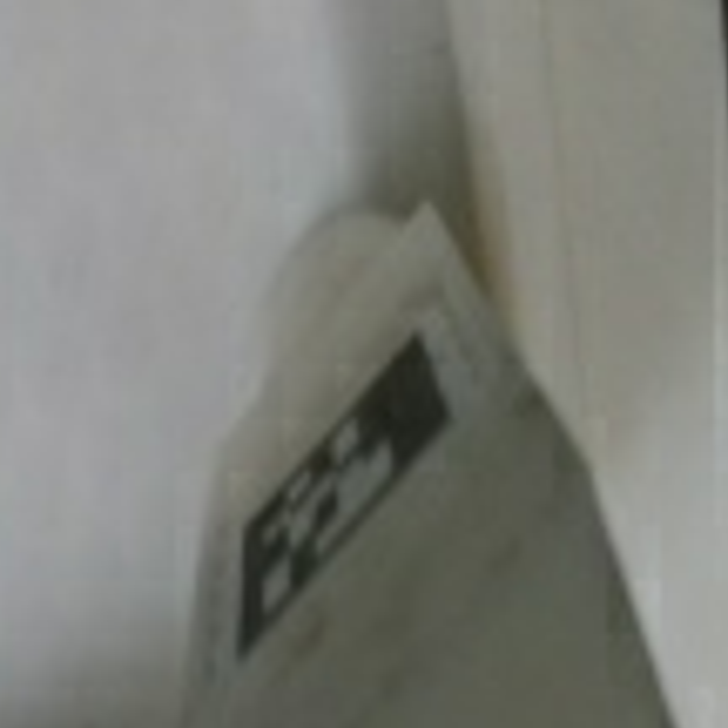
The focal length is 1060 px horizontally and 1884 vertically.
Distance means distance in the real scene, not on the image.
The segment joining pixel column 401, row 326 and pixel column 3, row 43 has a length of 2.7 inches.
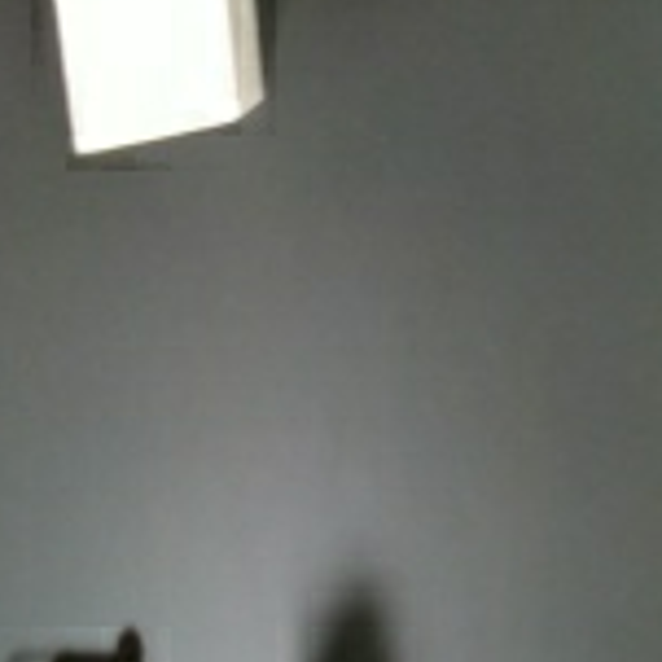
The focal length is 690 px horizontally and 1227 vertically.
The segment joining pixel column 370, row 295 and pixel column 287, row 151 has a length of 1.1 inches.
